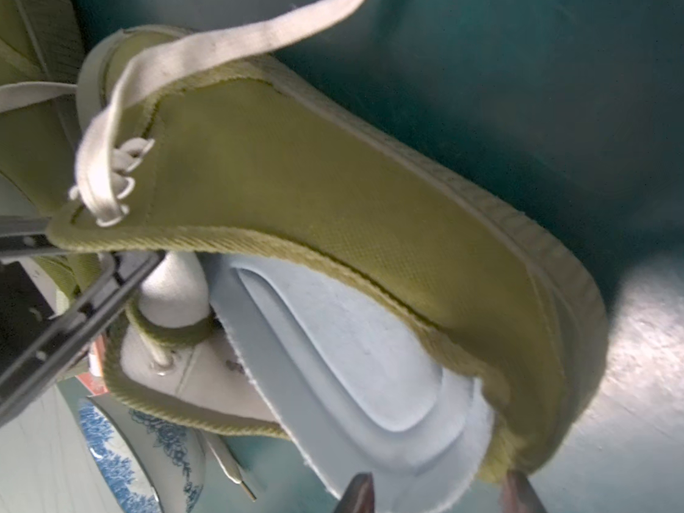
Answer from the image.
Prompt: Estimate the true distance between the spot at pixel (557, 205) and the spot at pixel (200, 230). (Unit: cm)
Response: around 10.7 cm

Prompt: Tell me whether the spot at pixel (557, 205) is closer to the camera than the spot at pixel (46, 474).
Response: yes

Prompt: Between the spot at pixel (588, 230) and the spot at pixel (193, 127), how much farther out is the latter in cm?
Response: around 2.3 cm

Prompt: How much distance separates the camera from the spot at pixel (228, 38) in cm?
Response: around 14.4 cm

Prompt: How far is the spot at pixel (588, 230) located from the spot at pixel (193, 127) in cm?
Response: around 12.8 cm

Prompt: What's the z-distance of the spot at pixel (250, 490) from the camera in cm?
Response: around 35.3 cm

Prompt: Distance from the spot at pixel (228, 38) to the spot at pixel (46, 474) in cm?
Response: around 78.4 cm

